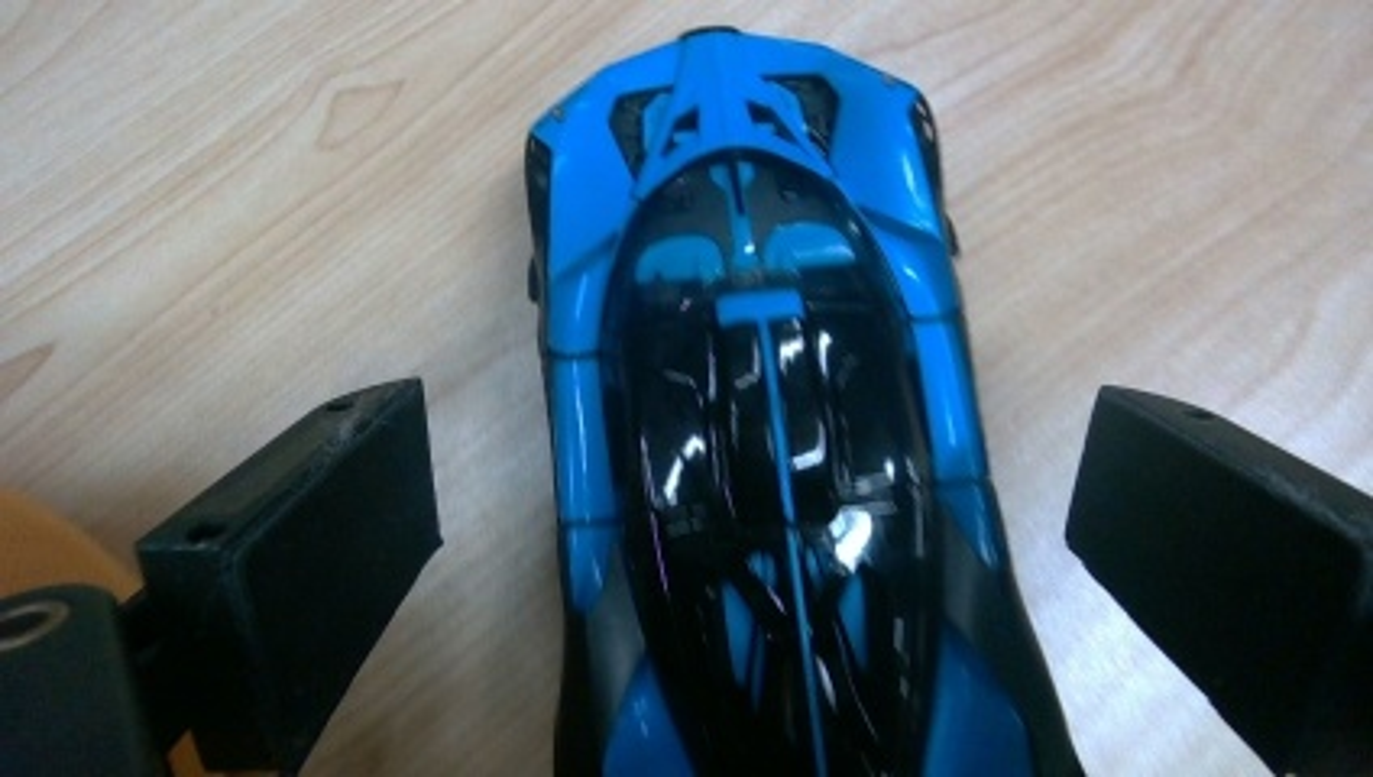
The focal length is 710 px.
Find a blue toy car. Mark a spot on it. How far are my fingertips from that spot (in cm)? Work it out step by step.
Where the fingertips would meet: at (746, 435), depth ≈ 11.4 cm
Blue toy car: at (804, 639), depth ≈ 8.8 cm
Forward = object depth - fingertip depth = 8.8 - 11.4 = -2.6 cm
Right of the fingertips ≈ 0.5 cm
Down from the fingertips ≈ 2.4 cm
Distance = √(forward² + right² + down²) = √((-2.6)² + 0.5² + 2.4²) = 3.6 cm
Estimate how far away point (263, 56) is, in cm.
14.9
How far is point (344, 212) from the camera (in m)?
0.14
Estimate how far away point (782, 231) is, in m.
0.10
